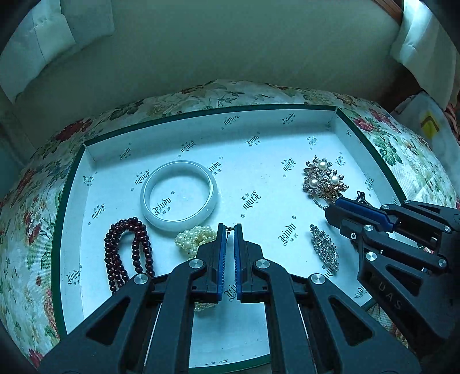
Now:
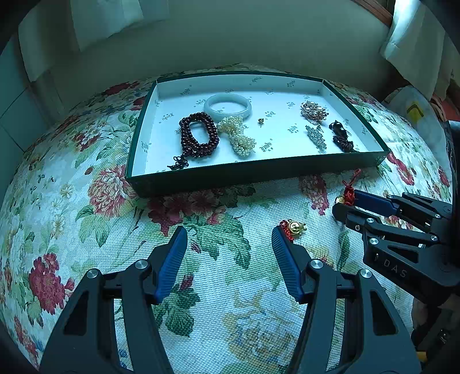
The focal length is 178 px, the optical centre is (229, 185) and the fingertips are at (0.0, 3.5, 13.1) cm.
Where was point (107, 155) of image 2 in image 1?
[47, 265]
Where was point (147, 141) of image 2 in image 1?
[76, 266]
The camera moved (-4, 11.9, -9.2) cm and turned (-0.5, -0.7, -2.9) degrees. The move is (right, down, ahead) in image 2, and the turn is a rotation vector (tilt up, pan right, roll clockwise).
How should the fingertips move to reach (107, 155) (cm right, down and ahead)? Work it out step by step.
Same point in image 1: (47, 265)
Lens distortion: too large to triangulate
Estimated depth: about 19.4 cm
Right of the camera: about -16.5 cm
Down from the camera: about -4.1 cm
Offset = (right, down, depth) - fingertips = (-16.5, -4.1, 19.4) - (0.0, 3.5, 13.1) = (-16.5, -7.6, 6.3) cm
Between the fingers? no
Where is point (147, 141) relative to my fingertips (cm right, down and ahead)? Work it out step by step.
Same point in image 1: (76, 266)
Lens distortion: too large to triangulate
Estimated depth: about 19.7 cm
Right of the camera: about -10.2 cm
Down from the camera: about -5.4 cm
Offset = (right, down, depth) - fingertips = (-10.2, -5.4, 19.7) - (0.0, 3.5, 13.1) = (-10.2, -8.9, 6.6) cm
Between the fingers? no
